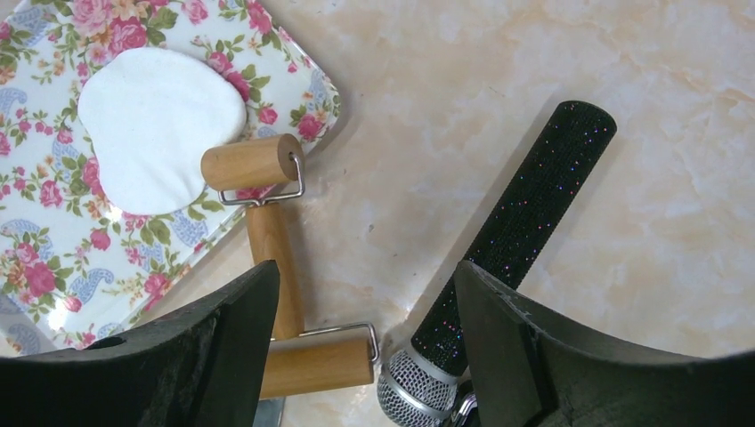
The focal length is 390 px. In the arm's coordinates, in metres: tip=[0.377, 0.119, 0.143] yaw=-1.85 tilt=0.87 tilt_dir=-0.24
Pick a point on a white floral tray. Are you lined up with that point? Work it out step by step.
White floral tray: at (95, 260)
Spot straight below the gripper: (376, 244)
Gap right in the image ≈ -0.209 m
Gap up in the image ≈ -0.015 m
Image right, in the arm's axes = (cos(yaw), sin(yaw)) = (cos(-1.85), sin(-1.85)) = (-0.276, -0.961)
Image up, in the arm's axes = (-sin(yaw), cos(yaw)) = (0.961, -0.276)
Move = gap right × image right + gap up × image up = -0.209 × (-0.276, -0.961) + (-0.015) × (0.961, -0.276) = (0.043, 0.205) m
Goal = tip + move = (0.377, 0.119) + (0.043, 0.205) = (0.420, 0.324) m
Length of the move = √(0.043² + 0.205²) = 0.209 m
Lined up (within 0.02 m)? 0.209 ≥ 0.02, so no
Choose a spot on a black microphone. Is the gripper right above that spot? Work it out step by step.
Black microphone: at (420, 374)
Spot straight below the gripper: (376, 244)
Gap right in the image ≈ 0.028 m
Gap up in the image ≈ -0.076 m
Image right, in the arm's axes = (cos(yaw), sin(yaw)) = (cos(-1.85), sin(-1.85)) = (-0.276, -0.961)
Image up, in the arm's axes = (-sin(yaw), cos(yaw)) = (0.961, -0.276)
Move = gap right × image right + gap up × image up = 0.028 × (-0.276, -0.961) + (-0.076) × (0.961, -0.276) = (-0.081, -0.006) m
Goal = tip + move = (0.377, 0.119) + (-0.081, -0.006) = (0.296, 0.113) m
Length of the move = √((-0.081)² + (-0.006)²) = 0.081 m
Lined up (within 0.02 m)? 0.081 ≥ 0.02, so no
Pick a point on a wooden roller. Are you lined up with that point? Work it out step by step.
Wooden roller: at (326, 366)
Spot straight below the gripper: (376, 244)
Gap right in the image ≈ -0.032 m
Gap up in the image ≈ -0.080 m
Image right, in the arm's axes = (cos(yaw), sin(yaw)) = (cos(-1.85), sin(-1.85)) = (-0.276, -0.961)
Image up, in the arm's axes = (-sin(yaw), cos(yaw)) = (0.961, -0.276)
Move = gap right × image right + gap up × image up = -0.032 × (-0.276, -0.961) + (-0.080) × (0.961, -0.276) = (-0.068, 0.053) m
Goal = tip + move = (0.377, 0.119) + (-0.068, 0.053) = (0.309, 0.172) m
Length of the move = √((-0.068)² + 0.053²) = 0.086 m
Lined up (within 0.02 m)? 0.086 ≥ 0.02, so no
